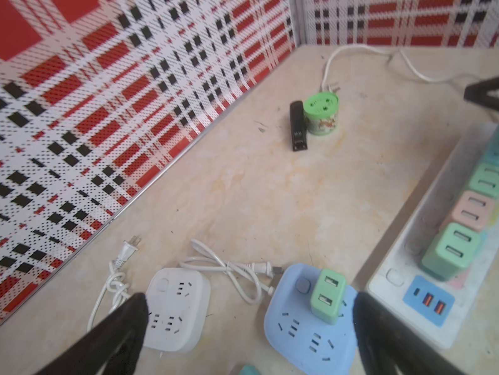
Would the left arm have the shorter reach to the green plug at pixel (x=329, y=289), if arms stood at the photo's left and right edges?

No.

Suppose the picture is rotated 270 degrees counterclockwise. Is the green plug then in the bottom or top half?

Bottom.

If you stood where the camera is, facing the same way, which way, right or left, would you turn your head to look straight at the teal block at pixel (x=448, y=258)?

Right.

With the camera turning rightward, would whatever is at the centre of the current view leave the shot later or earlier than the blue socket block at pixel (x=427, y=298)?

Earlier.

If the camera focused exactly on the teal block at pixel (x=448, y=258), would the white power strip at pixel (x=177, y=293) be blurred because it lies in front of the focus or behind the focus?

Behind the focus.

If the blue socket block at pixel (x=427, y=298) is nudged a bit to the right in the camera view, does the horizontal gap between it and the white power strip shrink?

No.

